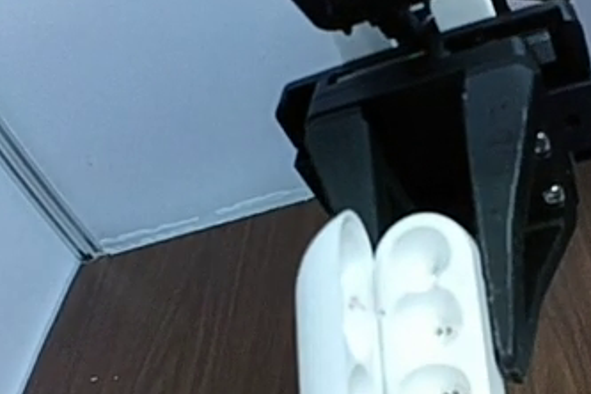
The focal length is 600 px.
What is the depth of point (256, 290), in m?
0.614
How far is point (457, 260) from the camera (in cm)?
12.7
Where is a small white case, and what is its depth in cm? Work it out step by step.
Location: (398, 375)
Opposite edges: (299, 375), (494, 355)
Size in pixels = √((494 - 299)² + (375 - 355)²) = 196 px
True size ≈ 4.0 cm
Depth = focal length × true size / size in pixels = 600 × 4.0 / 196 = 12.2 cm
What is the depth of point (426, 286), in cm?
12.7
